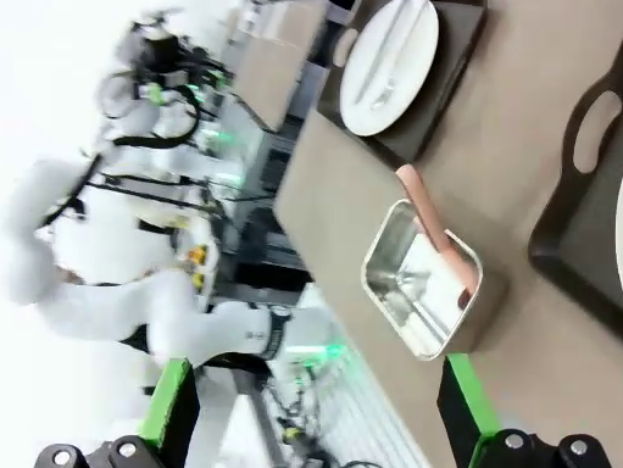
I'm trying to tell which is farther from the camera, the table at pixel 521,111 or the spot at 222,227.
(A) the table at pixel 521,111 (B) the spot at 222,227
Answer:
B
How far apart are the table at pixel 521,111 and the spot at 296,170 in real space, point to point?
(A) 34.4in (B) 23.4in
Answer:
B
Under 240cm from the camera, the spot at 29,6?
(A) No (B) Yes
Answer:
A
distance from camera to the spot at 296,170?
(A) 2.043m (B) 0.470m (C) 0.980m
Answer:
C
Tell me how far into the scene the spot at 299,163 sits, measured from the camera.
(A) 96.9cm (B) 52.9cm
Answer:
A
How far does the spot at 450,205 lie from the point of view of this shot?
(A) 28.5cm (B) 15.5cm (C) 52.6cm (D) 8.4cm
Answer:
C
